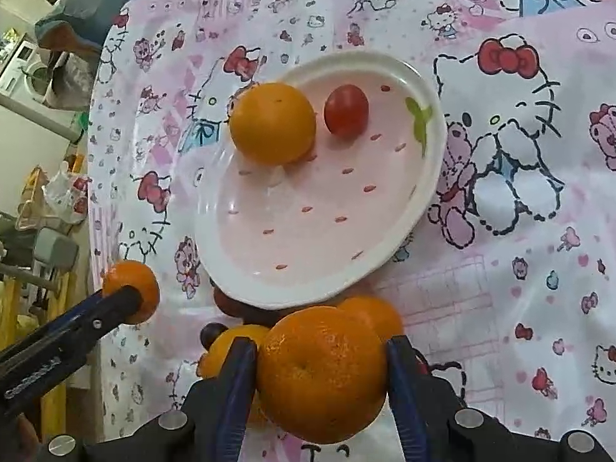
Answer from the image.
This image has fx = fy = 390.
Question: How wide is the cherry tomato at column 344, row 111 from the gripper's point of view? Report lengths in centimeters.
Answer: about 3.1 centimeters

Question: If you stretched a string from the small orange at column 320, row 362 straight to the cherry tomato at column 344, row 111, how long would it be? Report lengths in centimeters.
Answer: about 19.7 centimeters

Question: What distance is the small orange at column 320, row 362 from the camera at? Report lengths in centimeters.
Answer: about 10.7 centimeters

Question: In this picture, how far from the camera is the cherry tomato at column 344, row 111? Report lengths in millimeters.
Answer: about 255 millimeters

